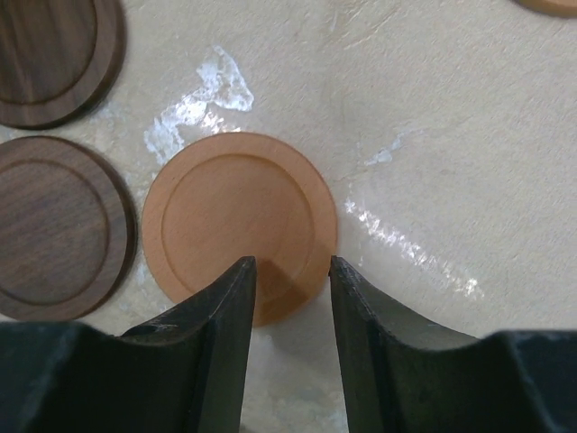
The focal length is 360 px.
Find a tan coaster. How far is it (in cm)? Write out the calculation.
Position in the image: (239, 217)
Opposite edges: (147, 197), (335, 252)
Apparent size = √((335 - 147)² + (252 - 197)²) = 196 px
Real size ≈ 9.0 cm
Depth = focal length · real size / apparent size = 360 · 9.0 / 196 = 16.5 cm
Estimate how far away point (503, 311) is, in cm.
16.4
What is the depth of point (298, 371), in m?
0.17
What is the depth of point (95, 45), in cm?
16.0
